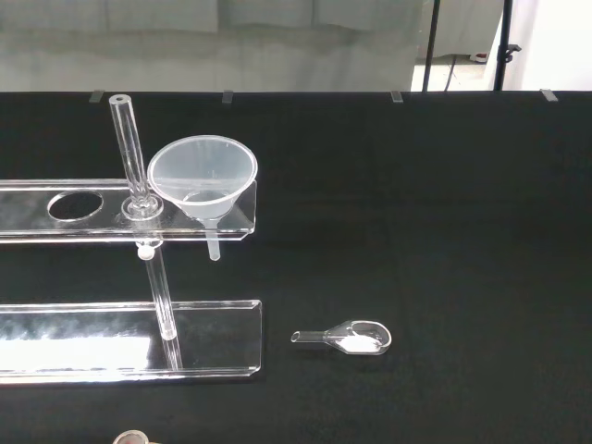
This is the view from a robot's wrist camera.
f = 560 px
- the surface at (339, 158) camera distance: 888 mm
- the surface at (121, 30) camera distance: 1400 mm
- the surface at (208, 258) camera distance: 709 mm
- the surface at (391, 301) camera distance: 661 mm
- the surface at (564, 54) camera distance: 1272 mm
